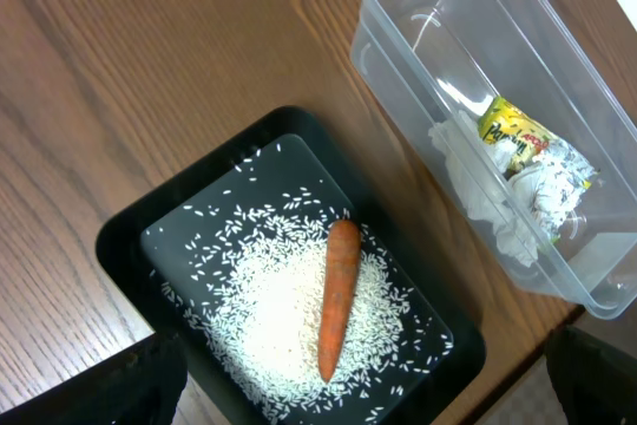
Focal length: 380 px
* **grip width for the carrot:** 1 inch
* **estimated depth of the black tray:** 12 inches
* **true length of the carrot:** 5 inches
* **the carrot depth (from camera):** 12 inches
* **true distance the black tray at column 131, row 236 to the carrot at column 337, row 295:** 7 inches
